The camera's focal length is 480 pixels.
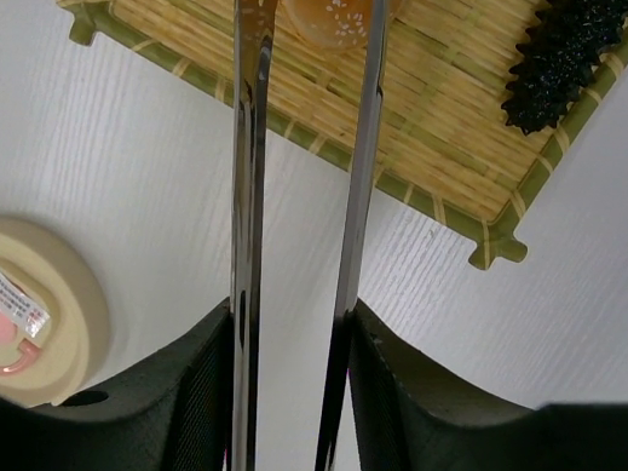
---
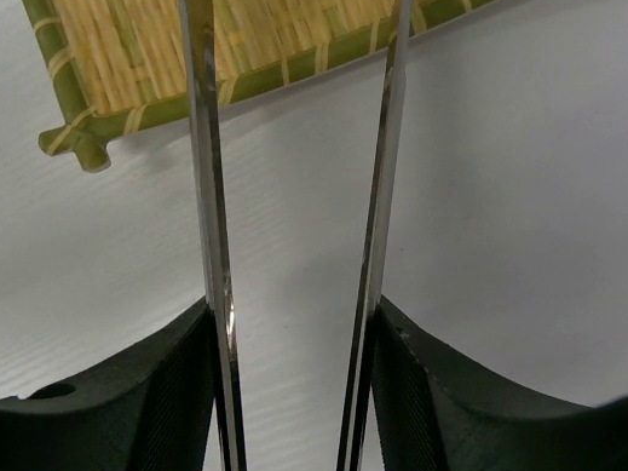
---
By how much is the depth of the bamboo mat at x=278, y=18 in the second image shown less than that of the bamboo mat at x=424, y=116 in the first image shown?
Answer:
47 mm
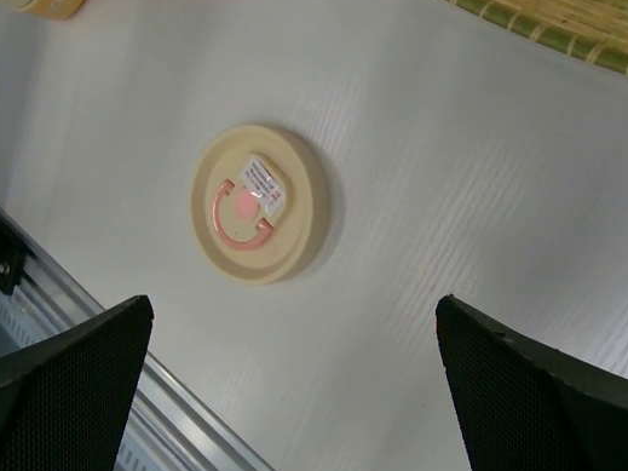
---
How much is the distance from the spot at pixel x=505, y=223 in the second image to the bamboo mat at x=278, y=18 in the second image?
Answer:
Approx. 110 mm
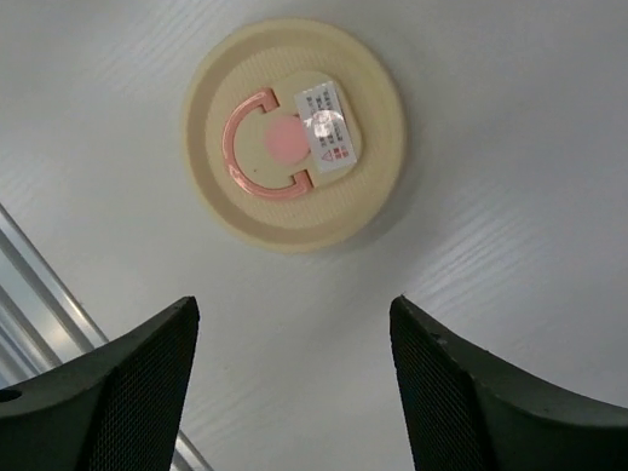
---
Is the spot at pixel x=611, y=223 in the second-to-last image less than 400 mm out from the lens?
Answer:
Yes
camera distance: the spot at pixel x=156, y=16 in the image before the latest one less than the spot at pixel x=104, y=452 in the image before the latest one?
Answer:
No
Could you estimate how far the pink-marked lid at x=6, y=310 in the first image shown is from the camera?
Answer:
Approx. 254 mm
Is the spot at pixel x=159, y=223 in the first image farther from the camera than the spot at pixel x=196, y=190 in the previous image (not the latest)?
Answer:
No
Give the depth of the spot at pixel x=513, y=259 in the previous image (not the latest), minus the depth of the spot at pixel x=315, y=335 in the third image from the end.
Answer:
73 mm
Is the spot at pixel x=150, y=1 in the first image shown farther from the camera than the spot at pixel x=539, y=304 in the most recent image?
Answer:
No
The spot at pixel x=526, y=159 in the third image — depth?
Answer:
Approx. 257 mm
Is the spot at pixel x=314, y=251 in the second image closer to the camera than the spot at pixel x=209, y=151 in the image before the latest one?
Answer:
Yes
